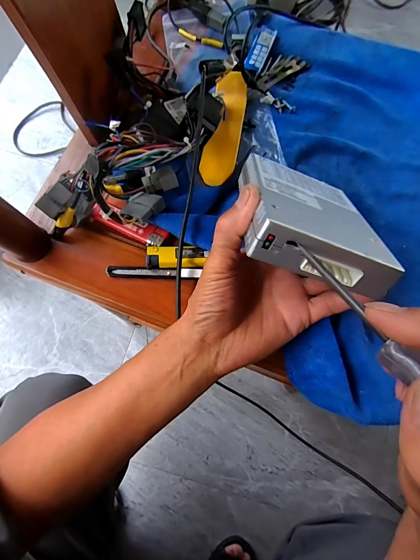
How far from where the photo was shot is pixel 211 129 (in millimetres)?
299

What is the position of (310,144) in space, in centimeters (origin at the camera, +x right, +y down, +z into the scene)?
(11.2, -15.1, 34.5)

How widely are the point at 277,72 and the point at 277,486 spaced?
2.379 feet

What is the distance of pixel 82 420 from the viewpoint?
0.26 metres

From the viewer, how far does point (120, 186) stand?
0.31 metres

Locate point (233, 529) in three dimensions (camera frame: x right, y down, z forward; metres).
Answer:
(0.046, 0.489, 0.604)

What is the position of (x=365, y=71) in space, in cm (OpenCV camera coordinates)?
(18.8, -25.1, 37.2)

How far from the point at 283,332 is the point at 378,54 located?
0.37m

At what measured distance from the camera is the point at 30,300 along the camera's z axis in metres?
0.70

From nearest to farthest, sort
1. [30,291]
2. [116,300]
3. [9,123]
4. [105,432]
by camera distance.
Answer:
[105,432] < [116,300] < [30,291] < [9,123]

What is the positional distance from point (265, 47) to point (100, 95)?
20.9 centimetres

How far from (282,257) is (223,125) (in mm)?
218

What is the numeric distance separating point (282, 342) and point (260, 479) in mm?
526

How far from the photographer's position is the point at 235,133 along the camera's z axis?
1.126ft

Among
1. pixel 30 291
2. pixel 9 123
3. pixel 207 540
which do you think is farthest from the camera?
pixel 9 123

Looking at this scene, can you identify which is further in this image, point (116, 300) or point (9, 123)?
point (9, 123)

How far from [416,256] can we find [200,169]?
0.782ft

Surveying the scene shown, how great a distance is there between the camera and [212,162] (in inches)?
13.14

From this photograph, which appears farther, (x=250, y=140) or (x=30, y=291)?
(x=30, y=291)

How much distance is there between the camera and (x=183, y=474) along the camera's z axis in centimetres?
62.8

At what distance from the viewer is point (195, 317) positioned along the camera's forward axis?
0.24 meters

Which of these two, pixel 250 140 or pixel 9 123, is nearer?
pixel 250 140

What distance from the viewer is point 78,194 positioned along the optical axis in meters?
0.27
